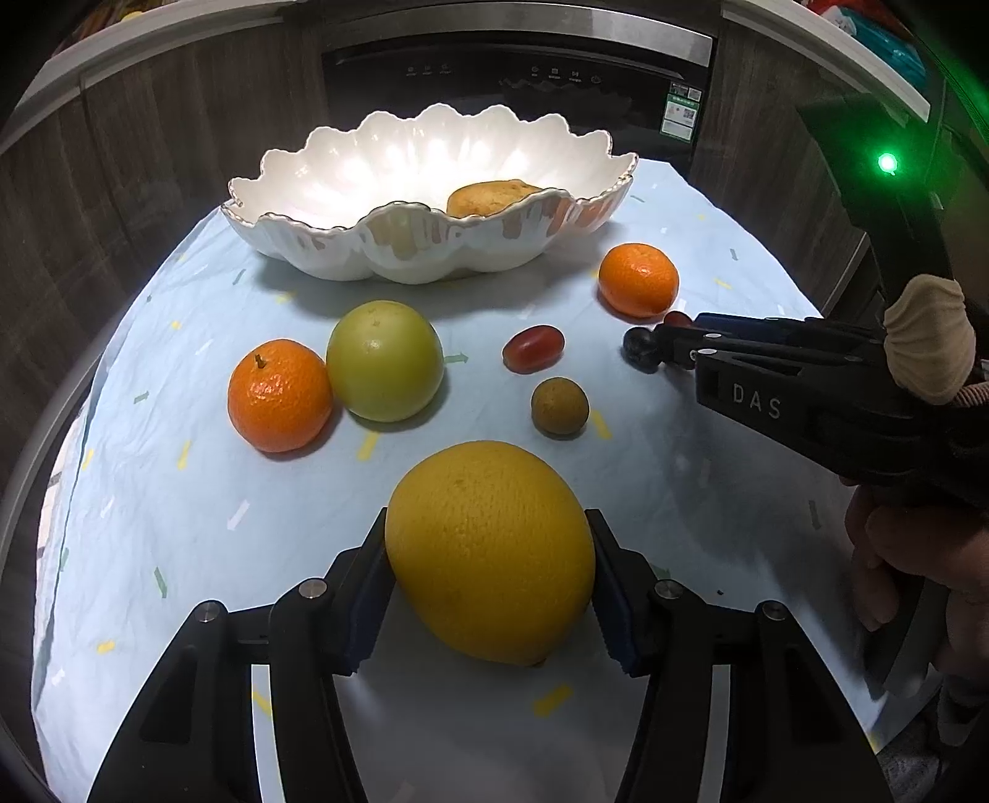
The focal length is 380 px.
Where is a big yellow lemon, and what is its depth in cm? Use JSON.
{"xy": [489, 547], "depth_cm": 7.5}
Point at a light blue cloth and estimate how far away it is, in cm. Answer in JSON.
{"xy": [170, 514], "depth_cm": 11.9}
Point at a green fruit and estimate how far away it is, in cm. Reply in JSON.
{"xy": [382, 353], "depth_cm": 12.9}
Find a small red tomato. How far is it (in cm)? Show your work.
Location: (537, 346)
Edges: (525, 329), (541, 368)
Size in pixels = √((541 − 525)² + (368 − 329)²) = 42 px
Physical size ≈ 1.9 cm
Depth = focal length × physical size / size in pixels = 380 × 1.9 / 42 = 17.2 cm
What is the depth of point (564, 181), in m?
0.26
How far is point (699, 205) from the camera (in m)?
0.29
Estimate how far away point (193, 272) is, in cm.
22.3
